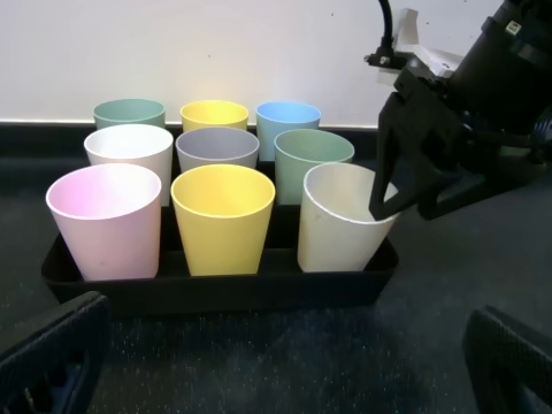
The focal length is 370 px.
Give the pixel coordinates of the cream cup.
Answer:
[345, 219]

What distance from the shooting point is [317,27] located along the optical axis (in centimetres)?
45.8

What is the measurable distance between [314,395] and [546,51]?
23.1 centimetres

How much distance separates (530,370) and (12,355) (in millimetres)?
99

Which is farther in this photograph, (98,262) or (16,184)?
(16,184)

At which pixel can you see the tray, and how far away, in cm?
(219, 294), 28.6 cm

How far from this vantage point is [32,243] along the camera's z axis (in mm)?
352

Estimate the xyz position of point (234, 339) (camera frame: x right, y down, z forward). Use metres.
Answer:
(-0.031, 0.099, 0.276)

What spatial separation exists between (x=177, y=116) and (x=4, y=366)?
18.68 inches

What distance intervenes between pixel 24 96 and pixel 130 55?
150 mm

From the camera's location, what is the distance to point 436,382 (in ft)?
0.85

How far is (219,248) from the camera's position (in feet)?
0.91

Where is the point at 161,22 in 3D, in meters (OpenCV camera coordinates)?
(-0.137, -0.221, 0.442)

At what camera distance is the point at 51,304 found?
0.29 metres

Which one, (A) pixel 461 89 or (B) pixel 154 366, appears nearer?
(A) pixel 461 89

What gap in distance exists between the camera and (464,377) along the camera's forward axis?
0.26 meters

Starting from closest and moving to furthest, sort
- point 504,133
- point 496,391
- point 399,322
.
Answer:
point 496,391 → point 504,133 → point 399,322

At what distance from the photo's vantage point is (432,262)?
1.215 feet

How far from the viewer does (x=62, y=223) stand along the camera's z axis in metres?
0.25
